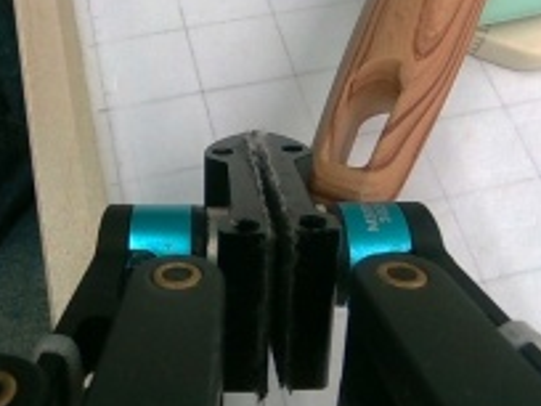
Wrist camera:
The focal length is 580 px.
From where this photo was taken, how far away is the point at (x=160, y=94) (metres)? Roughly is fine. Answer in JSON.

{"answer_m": 0.14}

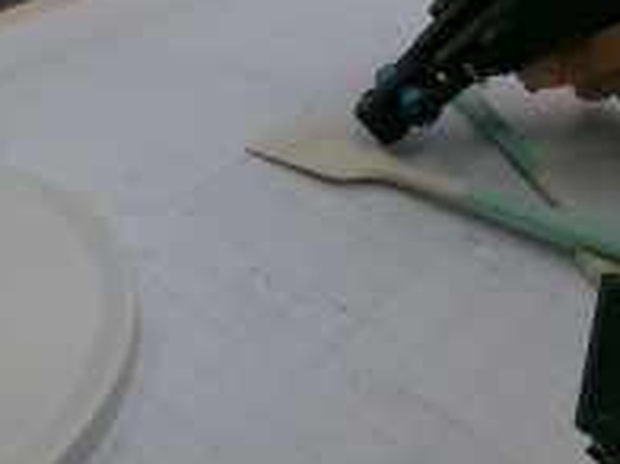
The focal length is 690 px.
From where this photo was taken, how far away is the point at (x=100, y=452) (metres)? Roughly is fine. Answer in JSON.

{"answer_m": 0.20}

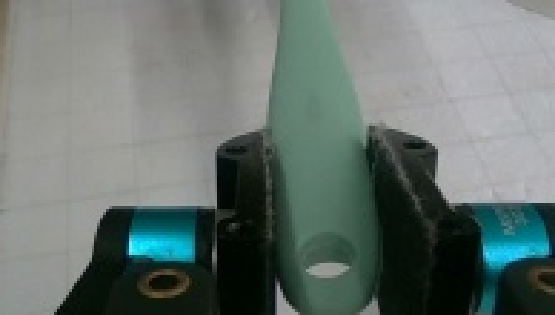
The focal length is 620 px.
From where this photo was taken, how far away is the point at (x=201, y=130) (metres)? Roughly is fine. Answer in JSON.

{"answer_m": 0.23}

